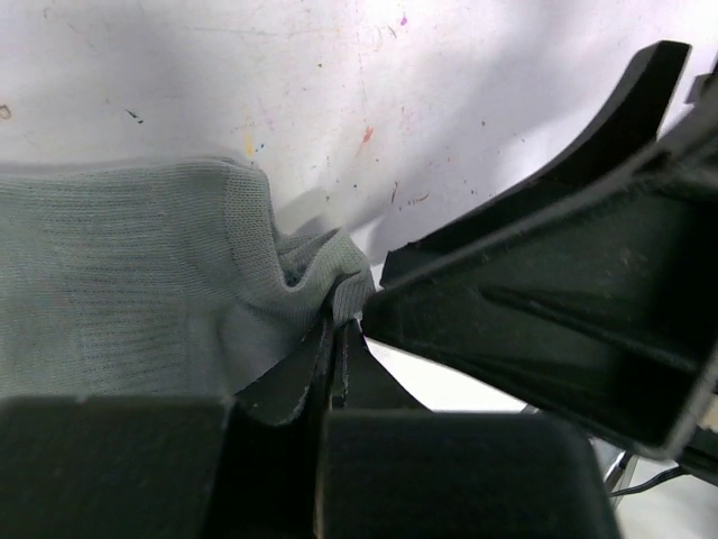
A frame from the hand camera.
Input: Say the depth of the surface at (128,154). (in centimetres)
Output: 10.8 cm.
Input: Which is nearer to the camera, would you say: the surface at (416,73) or the surface at (509,377)?
Output: The surface at (509,377).
Input: From this vantage point, how far off is the surface at (83,103) (centimetres)?
Output: 9.9 cm.
